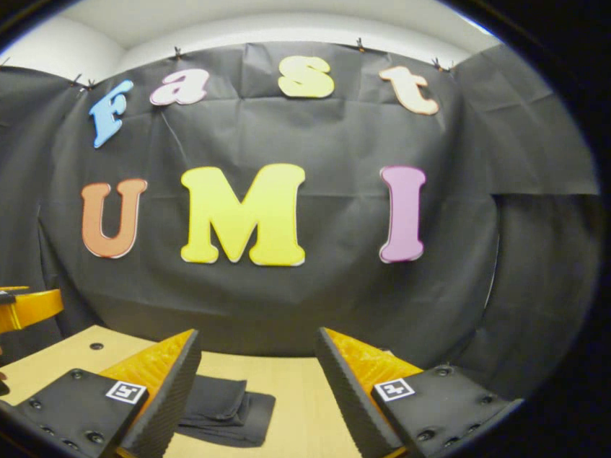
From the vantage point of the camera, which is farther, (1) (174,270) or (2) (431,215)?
(2) (431,215)

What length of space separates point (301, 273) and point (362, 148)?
0.426 metres

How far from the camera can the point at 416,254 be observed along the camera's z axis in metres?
0.597

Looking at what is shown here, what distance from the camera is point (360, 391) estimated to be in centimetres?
7.5

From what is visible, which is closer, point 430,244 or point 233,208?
point 233,208

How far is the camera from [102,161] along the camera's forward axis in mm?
473

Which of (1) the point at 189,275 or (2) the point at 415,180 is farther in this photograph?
(2) the point at 415,180

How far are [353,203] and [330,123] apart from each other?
28.2 cm

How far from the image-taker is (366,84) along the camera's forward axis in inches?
26.69

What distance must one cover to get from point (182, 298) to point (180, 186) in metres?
0.344

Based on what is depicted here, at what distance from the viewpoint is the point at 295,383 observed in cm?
49.2

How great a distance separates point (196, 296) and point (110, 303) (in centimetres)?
30.6

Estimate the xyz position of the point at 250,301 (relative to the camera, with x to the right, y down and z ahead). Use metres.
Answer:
(-0.130, 0.204, 0.529)

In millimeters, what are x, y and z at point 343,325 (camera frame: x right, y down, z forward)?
(115, 290, 570)

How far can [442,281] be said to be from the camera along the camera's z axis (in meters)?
0.622

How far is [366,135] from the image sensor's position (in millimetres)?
629

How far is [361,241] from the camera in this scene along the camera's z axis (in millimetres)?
572

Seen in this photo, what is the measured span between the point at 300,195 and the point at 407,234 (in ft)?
1.035

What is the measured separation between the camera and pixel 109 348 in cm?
45.2

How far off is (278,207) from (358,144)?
31.7 cm

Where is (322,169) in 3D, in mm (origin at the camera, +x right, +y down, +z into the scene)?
(50, -176, 587)
